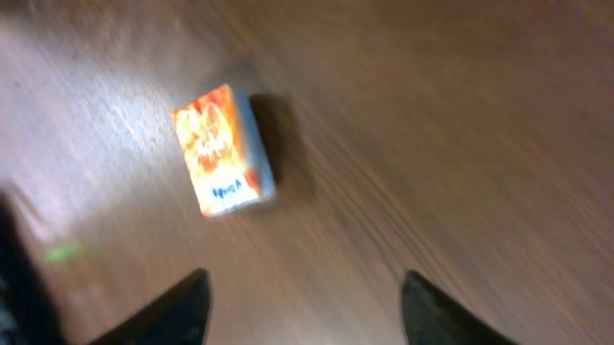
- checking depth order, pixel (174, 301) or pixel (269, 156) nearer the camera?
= pixel (174, 301)
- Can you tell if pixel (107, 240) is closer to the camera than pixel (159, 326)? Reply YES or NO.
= NO
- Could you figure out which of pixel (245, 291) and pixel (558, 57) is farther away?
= pixel (245, 291)
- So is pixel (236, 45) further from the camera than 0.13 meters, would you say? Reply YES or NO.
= YES
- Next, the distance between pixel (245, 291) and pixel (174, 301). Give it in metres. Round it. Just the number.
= 0.17
